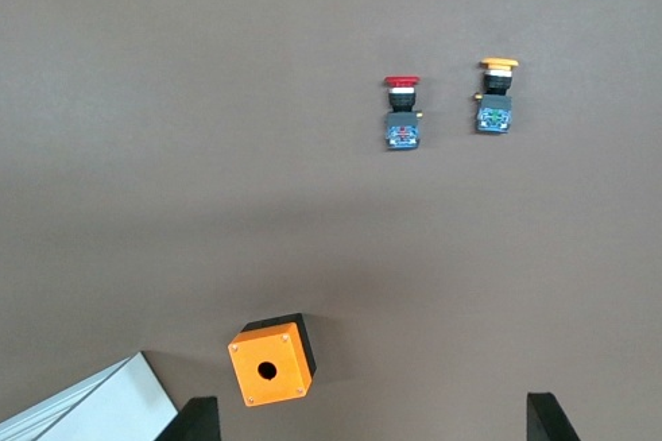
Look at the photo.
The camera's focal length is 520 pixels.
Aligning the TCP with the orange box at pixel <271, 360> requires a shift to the left.
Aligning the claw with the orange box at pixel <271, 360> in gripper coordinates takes 13.6 cm left and 15.0 cm down.
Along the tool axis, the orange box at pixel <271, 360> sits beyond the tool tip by 40.0 cm.
